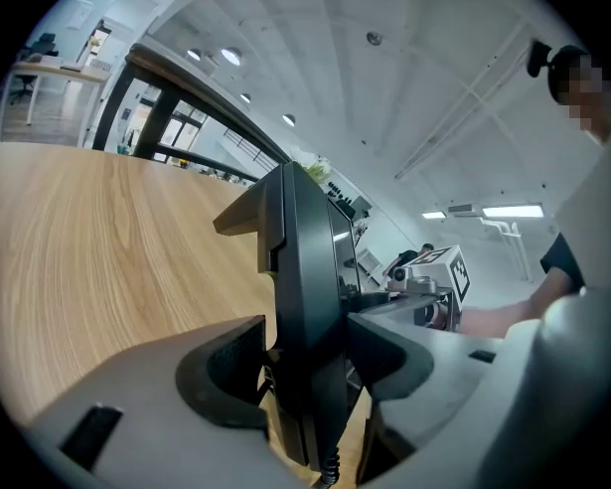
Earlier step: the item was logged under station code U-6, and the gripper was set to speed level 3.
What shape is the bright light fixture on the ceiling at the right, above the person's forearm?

It is a long, thin rectangle.

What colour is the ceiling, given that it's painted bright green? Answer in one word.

White

What's the z-distance of point [235, 117] from the camera in cm? Reply in plain English.

Point [235, 117] sits 42.5 centimeters from the camera.

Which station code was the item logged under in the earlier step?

The item was logged under station code U-6.

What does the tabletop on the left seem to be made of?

Light-coloured wood

Are the camera and the spot seen at [309, 316] separated by more than 17 centimeters?

nope

